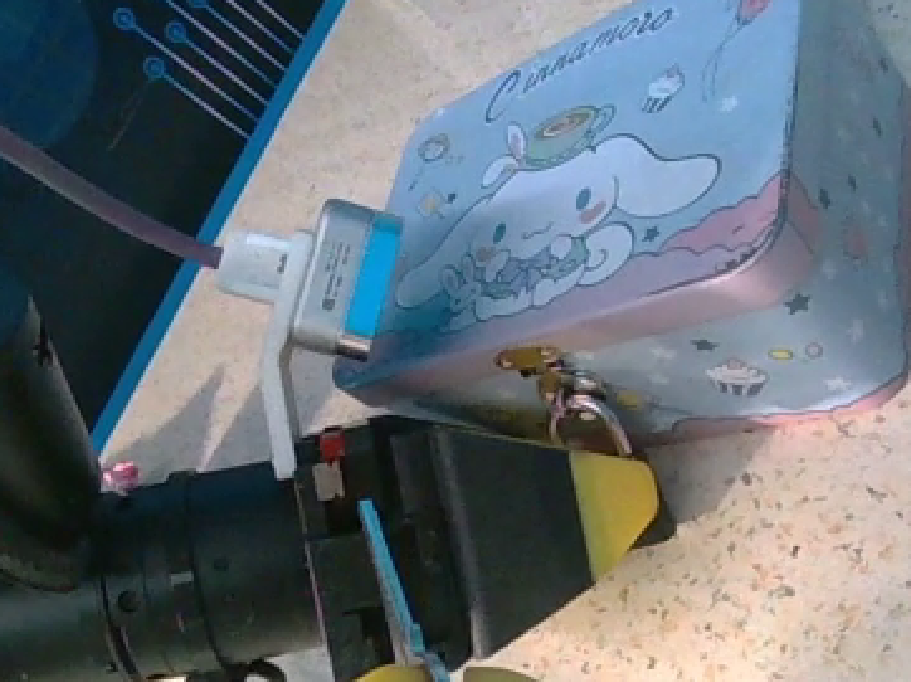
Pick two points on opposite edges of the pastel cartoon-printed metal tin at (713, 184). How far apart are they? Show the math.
Physical span ~ 18.0 cm
Opposite edges: (398, 177), (908, 189)
Span in the image = sqrt((908 - 398)**2 + (189 - 177)**2) = 510 px
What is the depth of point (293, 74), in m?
0.860
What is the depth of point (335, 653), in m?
0.238
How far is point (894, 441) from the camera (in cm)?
26.7
